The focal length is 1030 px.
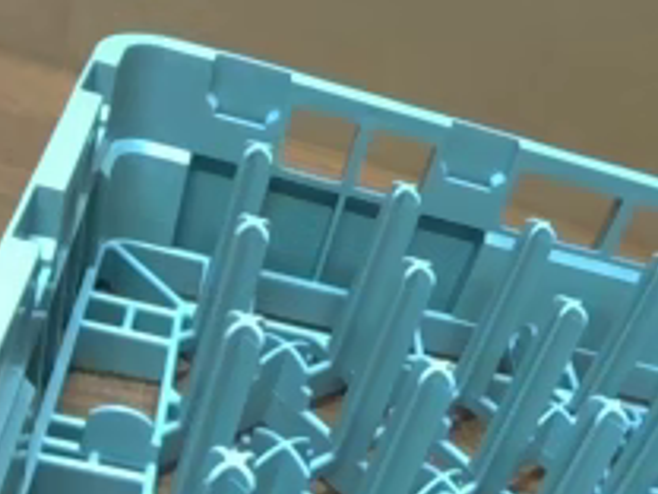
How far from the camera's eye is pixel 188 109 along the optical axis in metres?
0.39

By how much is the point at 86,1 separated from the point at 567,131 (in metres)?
0.28

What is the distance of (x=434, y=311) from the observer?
1.353ft

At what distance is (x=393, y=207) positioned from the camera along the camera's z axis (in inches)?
14.81

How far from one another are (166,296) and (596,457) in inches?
6.95

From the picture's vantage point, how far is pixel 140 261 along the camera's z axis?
396mm

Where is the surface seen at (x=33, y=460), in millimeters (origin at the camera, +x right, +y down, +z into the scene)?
(-88, 64, 311)

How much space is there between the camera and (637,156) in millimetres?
605

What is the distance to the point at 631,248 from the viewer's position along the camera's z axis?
61.2 centimetres

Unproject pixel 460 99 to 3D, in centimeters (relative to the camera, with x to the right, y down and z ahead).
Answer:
(7.7, -8.5, 59.7)

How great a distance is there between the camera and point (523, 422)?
344mm

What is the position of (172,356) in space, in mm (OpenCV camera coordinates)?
(-55, 40, 374)

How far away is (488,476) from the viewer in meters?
0.35

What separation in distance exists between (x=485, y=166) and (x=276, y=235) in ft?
0.28

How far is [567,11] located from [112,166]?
0.30 meters

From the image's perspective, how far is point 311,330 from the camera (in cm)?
41.4
